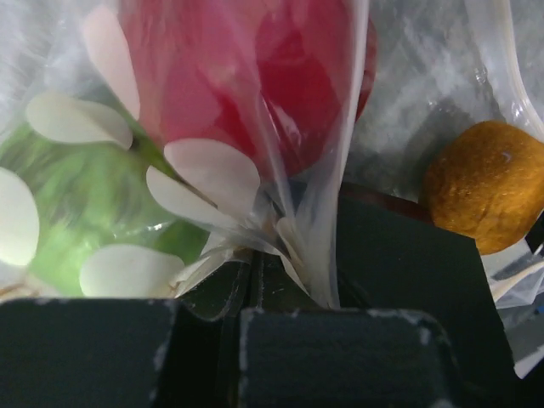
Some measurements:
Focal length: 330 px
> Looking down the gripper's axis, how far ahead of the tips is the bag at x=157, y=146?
2.9cm forward.
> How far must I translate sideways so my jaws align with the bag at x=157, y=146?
Should be 4.3cm left.
